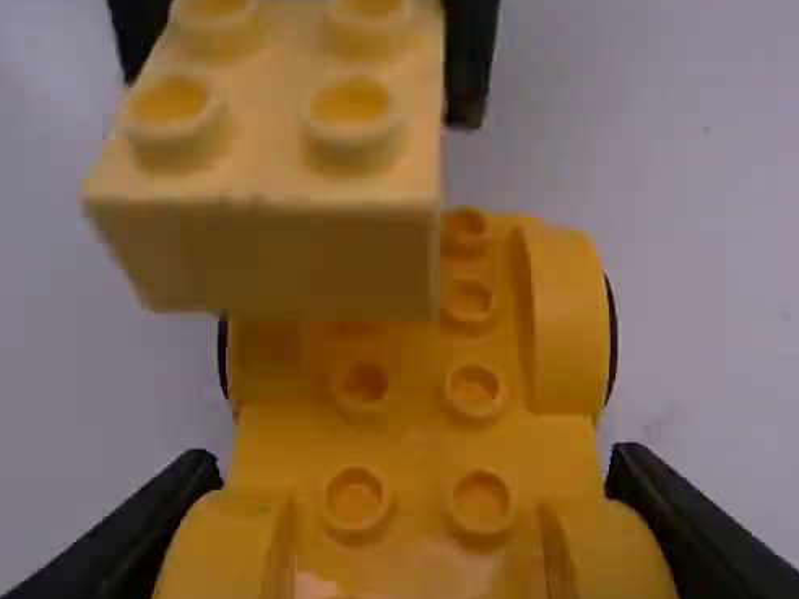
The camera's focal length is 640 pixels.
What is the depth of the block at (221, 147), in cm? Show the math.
Physical span ~ 3.1 cm
Endpoints: (104, 145), (438, 152)
Apparent span = sqrt((438 - 104)**2 + (152 - 145)**2) = 334 px
Distance = focal length * physical span / apparent span = 640 * 3.1 / 334 = 5.9 cm
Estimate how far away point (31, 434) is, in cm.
11.1
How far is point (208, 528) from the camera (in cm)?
6.9
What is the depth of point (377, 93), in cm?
6.0
